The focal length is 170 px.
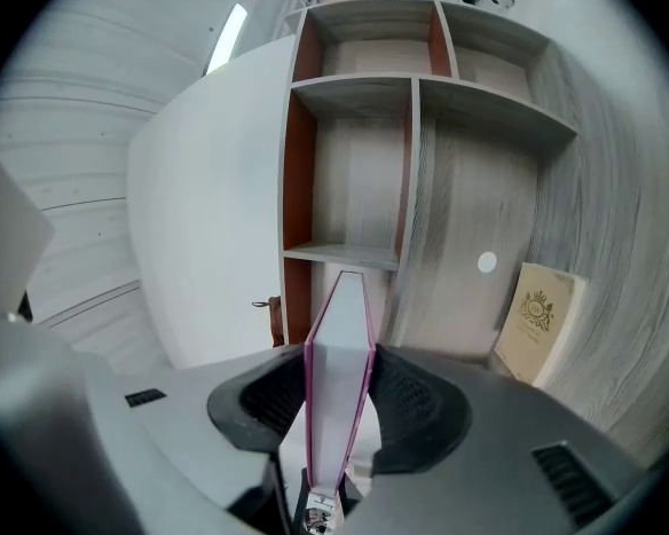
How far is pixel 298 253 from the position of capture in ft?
0.99

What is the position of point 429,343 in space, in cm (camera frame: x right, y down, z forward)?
(26.0, 21.1, 42.2)

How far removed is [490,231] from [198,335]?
129.5 cm

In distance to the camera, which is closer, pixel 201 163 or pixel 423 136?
pixel 423 136

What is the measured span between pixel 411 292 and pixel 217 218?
64.1 centimetres

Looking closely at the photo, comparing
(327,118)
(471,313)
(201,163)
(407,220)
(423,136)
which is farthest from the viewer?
(201,163)

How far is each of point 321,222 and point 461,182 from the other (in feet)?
1.07

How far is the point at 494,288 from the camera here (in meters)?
0.33

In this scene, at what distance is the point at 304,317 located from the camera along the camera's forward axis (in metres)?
0.44

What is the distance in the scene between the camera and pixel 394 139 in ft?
0.99

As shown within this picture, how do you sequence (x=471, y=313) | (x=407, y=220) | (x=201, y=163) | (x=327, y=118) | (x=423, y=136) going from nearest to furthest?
1. (x=407, y=220)
2. (x=423, y=136)
3. (x=327, y=118)
4. (x=471, y=313)
5. (x=201, y=163)

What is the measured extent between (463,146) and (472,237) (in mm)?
204

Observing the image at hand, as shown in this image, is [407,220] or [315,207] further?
[315,207]

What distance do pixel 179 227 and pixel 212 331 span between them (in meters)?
0.51

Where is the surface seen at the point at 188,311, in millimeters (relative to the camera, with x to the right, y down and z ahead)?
(-778, 238, 754)

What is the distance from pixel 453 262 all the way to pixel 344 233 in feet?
0.86

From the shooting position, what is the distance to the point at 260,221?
465 mm

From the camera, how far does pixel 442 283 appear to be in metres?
0.37

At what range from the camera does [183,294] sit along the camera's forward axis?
724 millimetres

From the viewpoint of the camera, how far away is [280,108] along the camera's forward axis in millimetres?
350

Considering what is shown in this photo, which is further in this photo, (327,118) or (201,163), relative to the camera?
(201,163)

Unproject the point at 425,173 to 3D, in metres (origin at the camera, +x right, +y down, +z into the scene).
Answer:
(0.191, -0.197, 0.308)

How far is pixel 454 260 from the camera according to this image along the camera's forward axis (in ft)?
1.14
